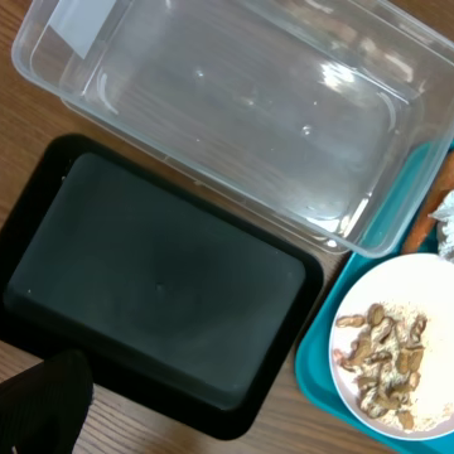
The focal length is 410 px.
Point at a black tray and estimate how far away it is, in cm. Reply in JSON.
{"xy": [128, 275], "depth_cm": 38.7}
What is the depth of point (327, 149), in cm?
41.2
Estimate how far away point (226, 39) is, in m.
0.400
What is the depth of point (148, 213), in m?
0.390
